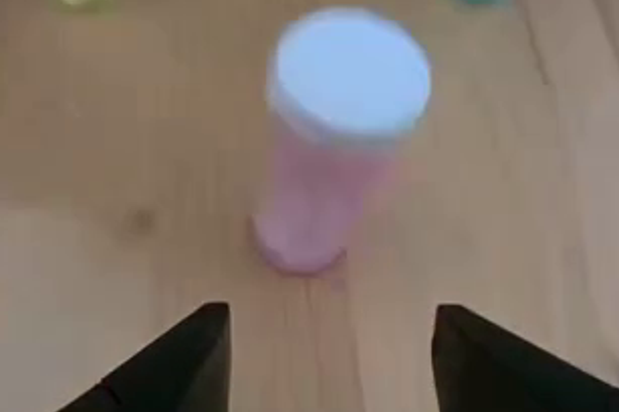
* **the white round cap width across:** 2.6 cm
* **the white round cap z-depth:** 10.8 cm
